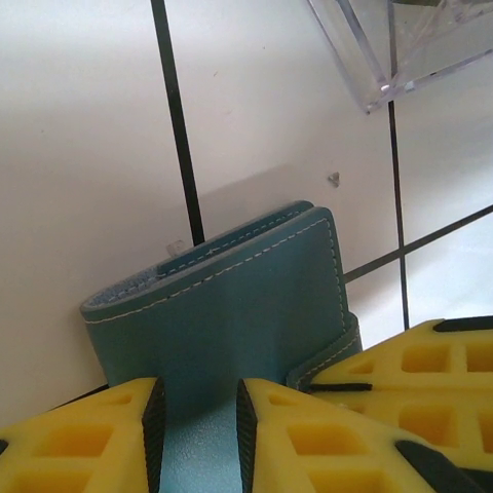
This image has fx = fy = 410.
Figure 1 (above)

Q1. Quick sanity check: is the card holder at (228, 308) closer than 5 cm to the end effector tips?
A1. yes

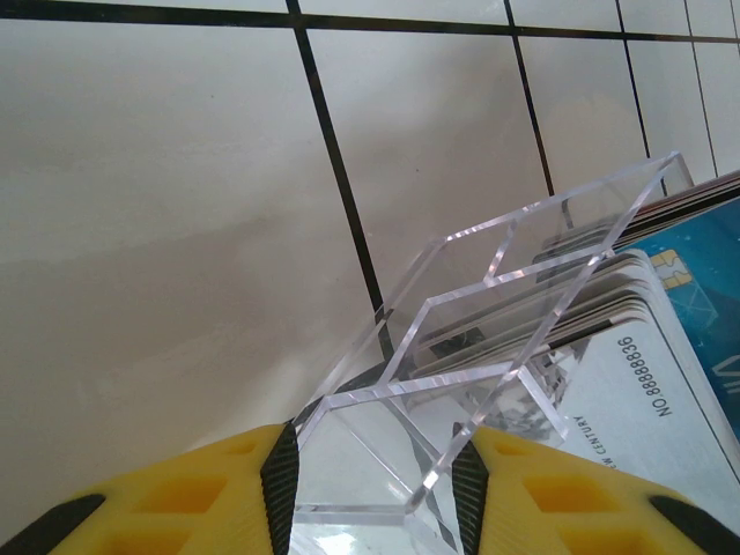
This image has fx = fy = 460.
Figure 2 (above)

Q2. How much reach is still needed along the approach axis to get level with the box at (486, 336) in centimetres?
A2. The approach-axis offset between the TCP and the box at (486, 336) is 1.6 cm.

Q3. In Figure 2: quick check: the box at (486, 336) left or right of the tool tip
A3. To line up with the box at (486, 336), the gripper must shift right.

